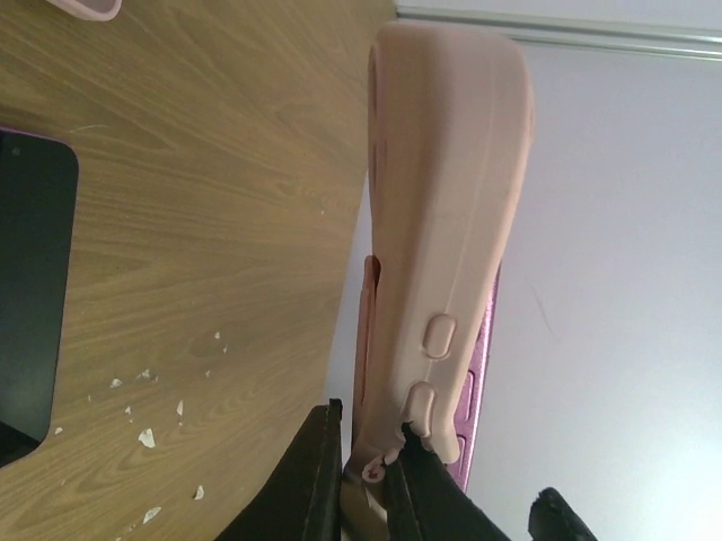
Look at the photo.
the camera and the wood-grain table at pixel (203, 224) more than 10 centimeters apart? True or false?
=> True
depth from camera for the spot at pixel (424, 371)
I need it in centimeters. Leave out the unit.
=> 6.6
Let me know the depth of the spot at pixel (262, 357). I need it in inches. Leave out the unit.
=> 18.0
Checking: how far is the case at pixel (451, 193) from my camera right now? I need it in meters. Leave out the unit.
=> 0.057
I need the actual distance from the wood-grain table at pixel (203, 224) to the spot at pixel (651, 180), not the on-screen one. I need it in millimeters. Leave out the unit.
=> 633
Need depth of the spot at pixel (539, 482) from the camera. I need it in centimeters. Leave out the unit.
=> 69.6
